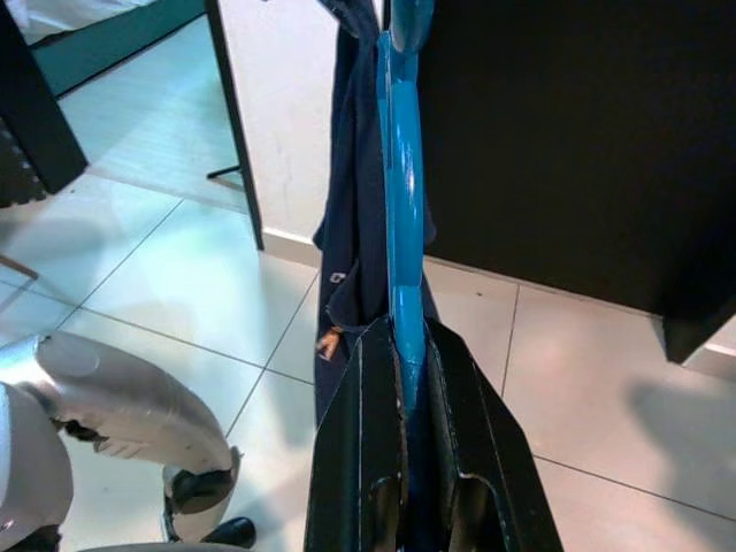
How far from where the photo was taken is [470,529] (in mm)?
64

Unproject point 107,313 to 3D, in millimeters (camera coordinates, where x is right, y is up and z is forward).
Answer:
(-602, -103, 1056)

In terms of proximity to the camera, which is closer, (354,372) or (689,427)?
(354,372)

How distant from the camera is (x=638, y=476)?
860mm

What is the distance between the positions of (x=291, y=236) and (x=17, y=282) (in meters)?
0.669

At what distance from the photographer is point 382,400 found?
7.2 cm

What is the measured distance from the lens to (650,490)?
85.0 centimetres

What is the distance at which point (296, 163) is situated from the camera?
1.012 metres

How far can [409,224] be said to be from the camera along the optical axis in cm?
9.5

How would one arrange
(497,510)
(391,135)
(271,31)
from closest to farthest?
1. (497,510)
2. (391,135)
3. (271,31)

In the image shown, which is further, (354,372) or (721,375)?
(721,375)

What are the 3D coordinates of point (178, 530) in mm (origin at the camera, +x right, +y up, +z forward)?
(-271, -376, 652)

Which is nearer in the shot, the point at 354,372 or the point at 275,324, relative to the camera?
the point at 354,372

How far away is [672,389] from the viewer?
0.963 m

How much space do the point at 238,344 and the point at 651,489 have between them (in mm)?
874

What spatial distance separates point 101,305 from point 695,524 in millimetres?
1300

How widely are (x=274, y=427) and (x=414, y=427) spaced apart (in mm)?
902

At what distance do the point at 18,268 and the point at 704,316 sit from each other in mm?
1579

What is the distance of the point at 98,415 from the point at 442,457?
1.370 feet

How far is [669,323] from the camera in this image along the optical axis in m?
1.067

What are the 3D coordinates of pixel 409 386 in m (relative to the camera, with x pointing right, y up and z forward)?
(0.008, -0.021, 0.081)

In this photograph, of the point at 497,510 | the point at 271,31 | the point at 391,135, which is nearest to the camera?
the point at 497,510

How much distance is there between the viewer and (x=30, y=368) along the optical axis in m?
0.352
